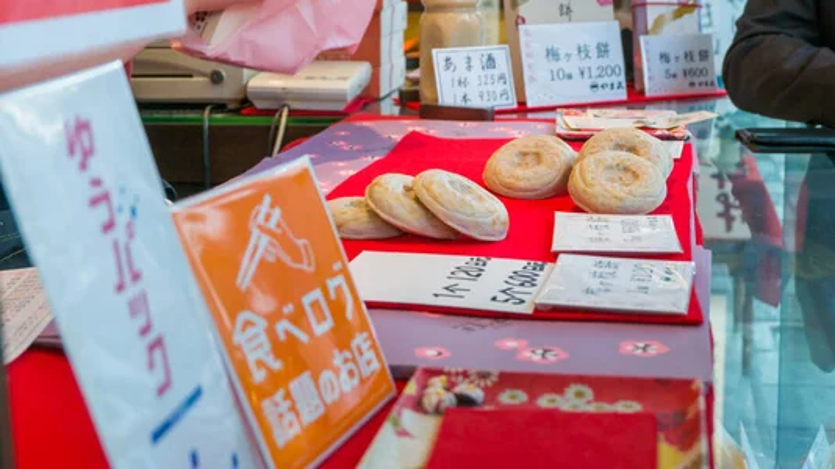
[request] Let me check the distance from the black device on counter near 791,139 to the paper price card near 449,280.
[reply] ~0.76 m
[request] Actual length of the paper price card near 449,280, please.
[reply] I'd say 0.16 m.
